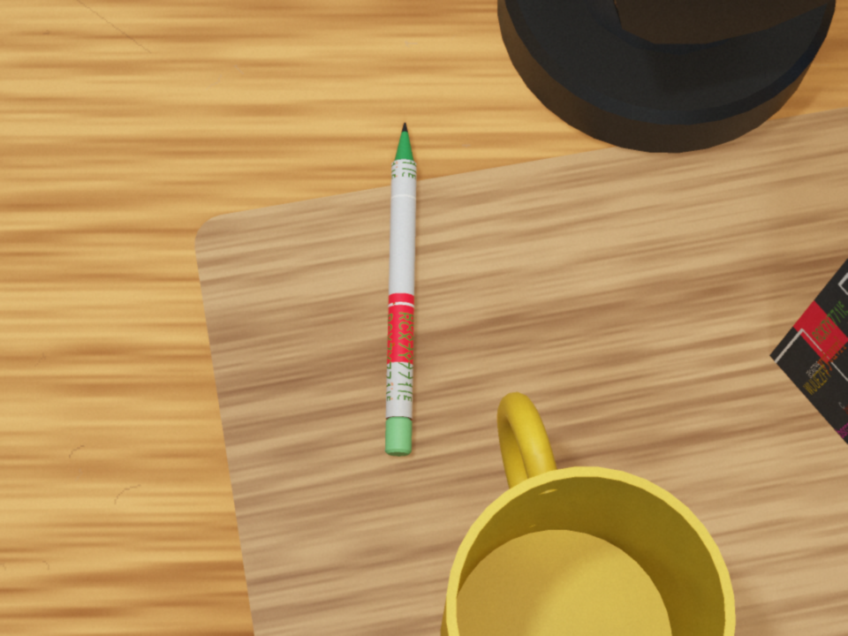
Let me know the depth of the spot at pixel (477, 628). About 22.0 inches.
Give me the depth of the spot at pixel (579, 605). About 22.1 inches.
I'd like the distance from the camera to the pen at (401, 300). About 23.2 inches.
Guess how far the mug at (582, 552) is from the lens. About 22.4 inches.
How far does the spot at pixel (750, 128) lie from the point of view of this shot? About 24.2 inches.
How far is the spot at pixel (750, 128) from the mug at (582, 552)? About 7.2 inches.
